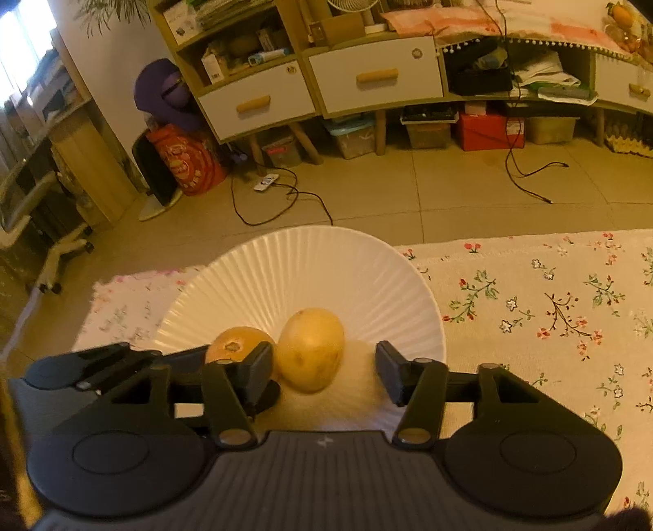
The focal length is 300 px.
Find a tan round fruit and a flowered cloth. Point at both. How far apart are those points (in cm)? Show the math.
Tan round fruit: at (309, 349), depth ≈ 16.9 cm
Flowered cloth: at (558, 309), depth ≈ 17.2 cm
Offset in the image plane ≈ 18.0 cm
Depth offset = 17.2 − 16.9 = 0.3 cm
Total distance = √(offset in the image plane² + depth offset²) = √(18.0² + 0.3²) = 18.0 cm
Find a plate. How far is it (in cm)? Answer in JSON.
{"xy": [345, 271], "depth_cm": 22.1}
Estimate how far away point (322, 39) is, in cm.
66.6
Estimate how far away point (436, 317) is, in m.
0.162
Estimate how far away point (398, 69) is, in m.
0.691
